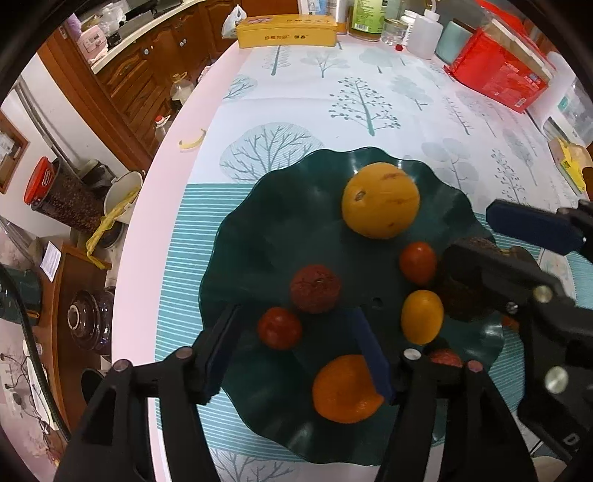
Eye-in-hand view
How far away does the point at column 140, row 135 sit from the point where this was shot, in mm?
854 mm

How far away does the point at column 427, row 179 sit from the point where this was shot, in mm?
163 mm

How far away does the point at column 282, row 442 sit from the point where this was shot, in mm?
106 mm

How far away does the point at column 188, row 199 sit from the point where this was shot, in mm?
186 mm

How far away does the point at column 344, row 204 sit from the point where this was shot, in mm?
150 mm

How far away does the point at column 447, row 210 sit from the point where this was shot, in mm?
161 mm

